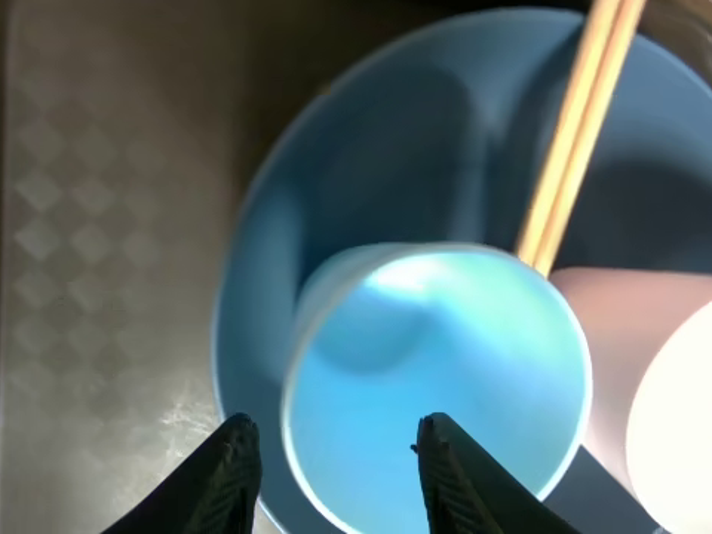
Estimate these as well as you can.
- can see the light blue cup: yep
